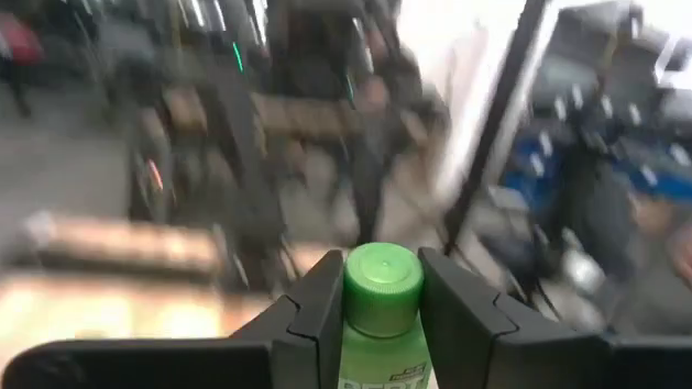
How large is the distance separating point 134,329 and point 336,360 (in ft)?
1.762

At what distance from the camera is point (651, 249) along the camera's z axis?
1373 mm

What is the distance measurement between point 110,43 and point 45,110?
3.325 ft

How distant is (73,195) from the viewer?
2.544 metres

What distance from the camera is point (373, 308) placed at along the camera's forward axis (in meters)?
0.088

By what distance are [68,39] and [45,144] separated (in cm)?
113.8

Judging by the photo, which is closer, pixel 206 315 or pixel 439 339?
pixel 439 339

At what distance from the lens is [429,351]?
90 millimetres

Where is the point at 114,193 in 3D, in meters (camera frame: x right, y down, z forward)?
(-1.760, -0.005, 2.716)

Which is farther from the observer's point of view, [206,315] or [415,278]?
[206,315]

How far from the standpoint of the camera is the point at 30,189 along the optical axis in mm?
2463

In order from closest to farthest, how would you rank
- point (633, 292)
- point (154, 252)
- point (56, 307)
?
point (56, 307) < point (154, 252) < point (633, 292)

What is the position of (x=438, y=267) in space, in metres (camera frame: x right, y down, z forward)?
(0.023, 0.018, 0.089)

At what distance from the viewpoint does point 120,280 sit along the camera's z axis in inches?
23.15

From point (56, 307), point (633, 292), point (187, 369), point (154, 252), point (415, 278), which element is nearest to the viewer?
point (187, 369)

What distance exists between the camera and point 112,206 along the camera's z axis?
2.536 m

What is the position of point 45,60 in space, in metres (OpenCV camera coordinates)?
(-3.009, -1.340, 3.579)

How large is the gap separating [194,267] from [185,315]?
12.2cm

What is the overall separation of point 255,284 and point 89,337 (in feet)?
0.825

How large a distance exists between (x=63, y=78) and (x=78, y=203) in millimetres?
2040

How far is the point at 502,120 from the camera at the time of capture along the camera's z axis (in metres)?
0.614

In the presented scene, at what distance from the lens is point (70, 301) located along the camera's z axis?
52.1 cm

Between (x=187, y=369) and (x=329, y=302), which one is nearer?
(x=187, y=369)
